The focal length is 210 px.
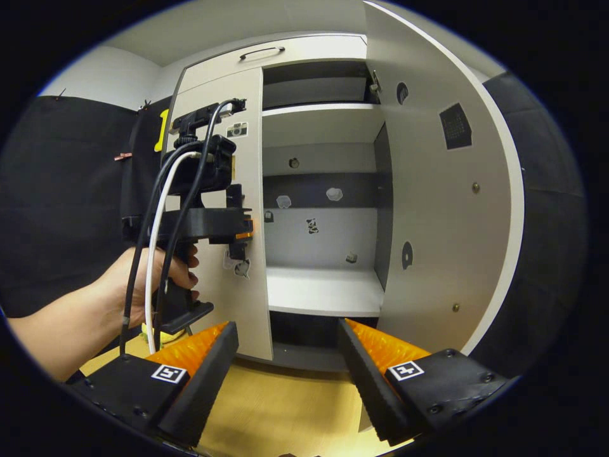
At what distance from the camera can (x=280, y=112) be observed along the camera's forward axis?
0.36 m

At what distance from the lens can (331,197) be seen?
0.61 metres

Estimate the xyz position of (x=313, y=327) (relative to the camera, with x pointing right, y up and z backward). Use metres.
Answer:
(0.035, -0.348, -0.566)

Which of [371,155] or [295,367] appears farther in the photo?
[371,155]

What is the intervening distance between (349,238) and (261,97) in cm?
50.3

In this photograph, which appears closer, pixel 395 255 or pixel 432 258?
pixel 432 258

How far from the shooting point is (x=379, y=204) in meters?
0.56

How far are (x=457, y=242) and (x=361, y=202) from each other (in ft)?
1.59

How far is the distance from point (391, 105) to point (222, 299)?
53.8 centimetres

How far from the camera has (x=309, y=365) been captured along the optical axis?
0.40 metres

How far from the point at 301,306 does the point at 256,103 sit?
1.542 ft

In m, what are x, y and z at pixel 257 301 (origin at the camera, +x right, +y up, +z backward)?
(-0.093, -0.171, -0.383)

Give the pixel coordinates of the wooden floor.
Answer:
[284,406]

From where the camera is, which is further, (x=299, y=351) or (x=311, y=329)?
(x=311, y=329)

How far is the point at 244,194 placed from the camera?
34.8cm

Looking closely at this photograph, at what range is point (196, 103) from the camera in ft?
1.11

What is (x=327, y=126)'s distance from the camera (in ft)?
1.46

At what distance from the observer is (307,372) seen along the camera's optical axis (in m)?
0.47
